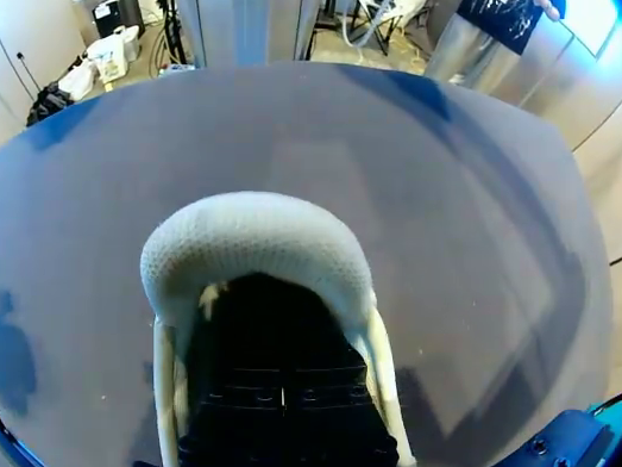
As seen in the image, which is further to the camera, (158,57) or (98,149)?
(158,57)

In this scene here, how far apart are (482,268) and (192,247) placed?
0.220 metres

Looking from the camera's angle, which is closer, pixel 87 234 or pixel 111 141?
pixel 87 234

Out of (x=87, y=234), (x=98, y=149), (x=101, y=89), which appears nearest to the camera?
(x=87, y=234)

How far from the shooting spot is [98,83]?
1151mm

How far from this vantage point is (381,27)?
5.681 ft

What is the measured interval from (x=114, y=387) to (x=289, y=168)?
0.681 ft

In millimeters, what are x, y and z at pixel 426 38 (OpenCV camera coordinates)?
(1248, -1962, 1804)

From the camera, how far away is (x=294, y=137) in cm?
19.4

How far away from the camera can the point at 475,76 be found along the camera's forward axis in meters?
0.939

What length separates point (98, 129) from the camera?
0.170m

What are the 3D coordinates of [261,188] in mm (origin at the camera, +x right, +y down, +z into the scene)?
(-35, -31, 173)

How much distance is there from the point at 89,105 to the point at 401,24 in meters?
2.977

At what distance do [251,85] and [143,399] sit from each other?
0.280 m

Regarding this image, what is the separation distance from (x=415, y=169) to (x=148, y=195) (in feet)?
0.722

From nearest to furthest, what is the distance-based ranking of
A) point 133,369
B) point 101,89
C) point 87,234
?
point 133,369 < point 87,234 < point 101,89

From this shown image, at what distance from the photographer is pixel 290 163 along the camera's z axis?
18.4cm

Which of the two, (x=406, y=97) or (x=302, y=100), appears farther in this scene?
(x=406, y=97)

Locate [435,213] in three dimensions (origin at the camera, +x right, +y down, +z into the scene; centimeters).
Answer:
(10.4, -1.5, 19.1)

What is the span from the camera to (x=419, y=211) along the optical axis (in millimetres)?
189

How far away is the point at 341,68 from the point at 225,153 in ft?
0.577

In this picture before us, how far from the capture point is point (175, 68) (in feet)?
2.336

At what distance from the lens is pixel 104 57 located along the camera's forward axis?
97.7cm
